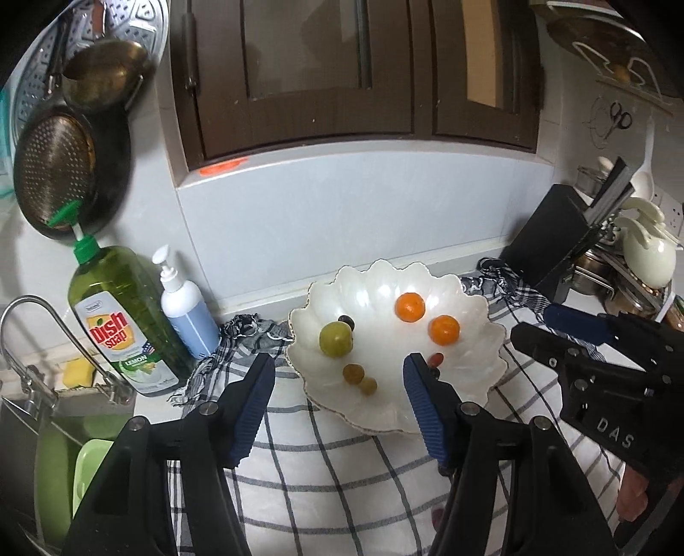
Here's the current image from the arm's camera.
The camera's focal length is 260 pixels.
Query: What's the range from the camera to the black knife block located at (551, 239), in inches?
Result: 14.1 inches
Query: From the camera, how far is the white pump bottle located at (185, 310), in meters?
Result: 0.296 meters
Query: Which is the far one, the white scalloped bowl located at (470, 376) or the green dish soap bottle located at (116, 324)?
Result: the white scalloped bowl
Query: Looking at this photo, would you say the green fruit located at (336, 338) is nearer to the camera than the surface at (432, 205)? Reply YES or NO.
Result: YES
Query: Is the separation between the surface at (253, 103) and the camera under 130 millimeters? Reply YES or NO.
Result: NO
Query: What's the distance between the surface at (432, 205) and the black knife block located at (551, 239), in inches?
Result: 9.5 inches
